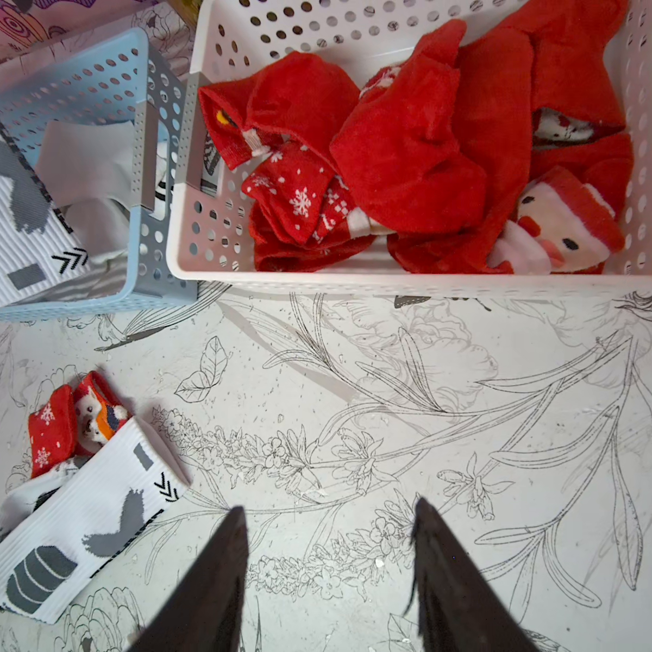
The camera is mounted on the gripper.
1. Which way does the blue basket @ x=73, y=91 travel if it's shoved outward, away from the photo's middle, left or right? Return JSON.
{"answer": "left"}
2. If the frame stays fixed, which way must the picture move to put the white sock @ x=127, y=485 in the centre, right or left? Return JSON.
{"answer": "right"}
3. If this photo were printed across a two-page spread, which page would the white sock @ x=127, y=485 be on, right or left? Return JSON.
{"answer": "left"}
